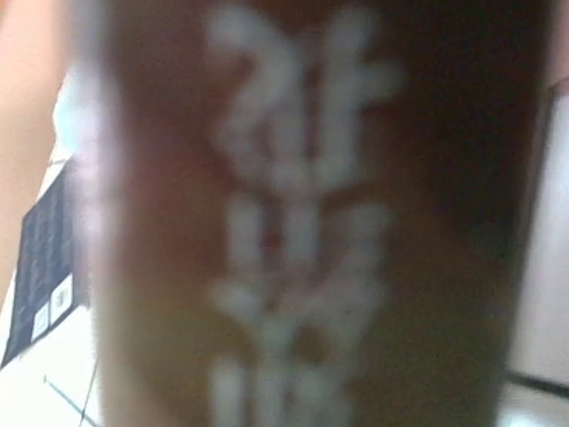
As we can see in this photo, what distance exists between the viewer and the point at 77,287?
485mm

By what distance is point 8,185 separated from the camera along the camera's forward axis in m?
0.725

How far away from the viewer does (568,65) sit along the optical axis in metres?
0.197

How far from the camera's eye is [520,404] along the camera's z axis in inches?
7.12

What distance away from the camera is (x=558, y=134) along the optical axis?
0.645ft

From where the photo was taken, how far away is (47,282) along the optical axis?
556 mm

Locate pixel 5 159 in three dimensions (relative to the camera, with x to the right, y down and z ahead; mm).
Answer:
(-345, -67, 724)

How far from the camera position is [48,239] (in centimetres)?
59.2

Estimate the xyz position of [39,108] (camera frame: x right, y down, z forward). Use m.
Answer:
(-0.311, -0.133, 0.747)

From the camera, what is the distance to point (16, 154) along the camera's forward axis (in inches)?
28.78

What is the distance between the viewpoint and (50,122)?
0.754m
